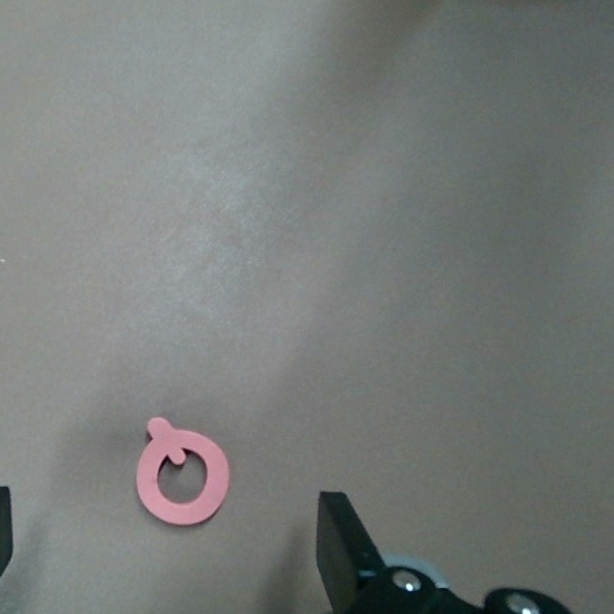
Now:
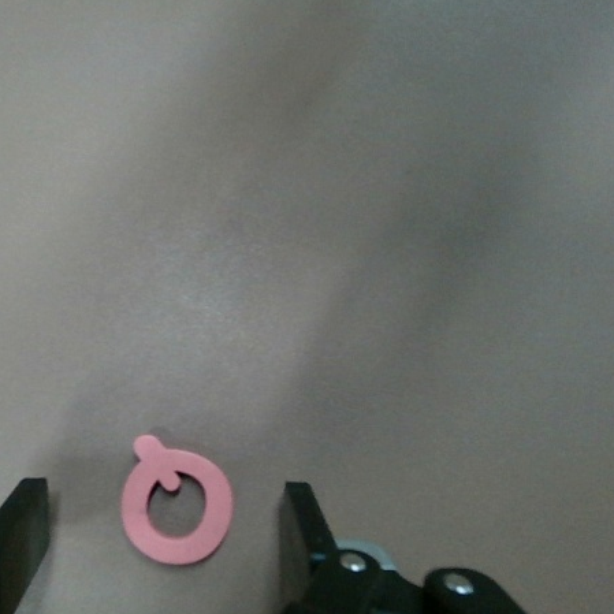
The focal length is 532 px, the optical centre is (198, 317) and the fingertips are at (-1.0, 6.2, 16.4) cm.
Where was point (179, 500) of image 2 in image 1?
[183, 472]
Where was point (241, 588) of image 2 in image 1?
[234, 546]
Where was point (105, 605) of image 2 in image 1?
[120, 559]
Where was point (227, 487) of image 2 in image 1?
[225, 462]
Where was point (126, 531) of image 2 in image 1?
[139, 495]
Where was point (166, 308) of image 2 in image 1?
[175, 310]
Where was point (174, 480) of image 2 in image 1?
[180, 456]
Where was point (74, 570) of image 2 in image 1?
[92, 529]
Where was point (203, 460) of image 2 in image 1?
[205, 439]
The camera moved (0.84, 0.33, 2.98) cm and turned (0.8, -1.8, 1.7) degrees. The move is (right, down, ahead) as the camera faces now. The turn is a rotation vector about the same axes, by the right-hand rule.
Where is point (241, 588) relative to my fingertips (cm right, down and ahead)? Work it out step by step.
Match in image 1: (234, 546)
Lens distortion: small
Without the rotation = (234, 546) rotated by (-0.8, 1.8, -1.7) degrees = (258, 554)
Parallax in y = 554 - 588 = -34 px
Pixels from centre = 554 - 317 = 237 px
Depth = (focal length * move down - pixels from centre * move ahead) / parallax = (532 * 0.33 - 237 * 2.98) / (-34) = (175.56 - 706.26) / (-34) = -530.7 / (-34) = 15.6 cm
Right of the camera = (x - centre x) * depth / focal length = (241 - 198) * 15.6 / 532 = 1.3 cm
Down from the camera = (y - centre y) * depth / focal length = (588 - 317) * 15.6 / 532 = 7.9 cm
Offset = (right, down, depth) - fingertips = (1.3, 7.9, 15.6) - (-1.0, 6.2, 16.4) = (2.3, 1.7, -0.8) cm
If I closed now, would that point be between the fingertips? maybe
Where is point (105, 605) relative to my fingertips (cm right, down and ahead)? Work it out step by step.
Match in image 1: (120, 559)
Lens distortion: small
Without the rotation = (120, 559) rotated by (-0.8, 1.8, -1.7) degrees = (144, 569)
Parallax in x = 144 - 105 = 39 px
Pixels from centre = 144 - 198 = -54 px
Depth = (focal length * move right - pixels from centre * move ahead) / parallax = (532 * 0.84 - (-54) * 2.98) / 39 = (446.88 - (-160.92)) / 39 = 607.8 / 39 = 15.6 cm
Right of the camera = (x - centre x) * depth / focal length = (105 - 198) * 15.6 / 532 = -2.7 cm
Down from the camera = (y - centre y) * depth / focal length = (605 - 317) * 15.6 / 532 = 8.4 cm
Offset = (right, down, depth) - fingertips = (-2.7, 8.4, 15.6) - (-1.0, 6.2, 16.4) = (-1.7, 2.2, -0.8) cm
If I closed now, would that point be between the fingertips? no
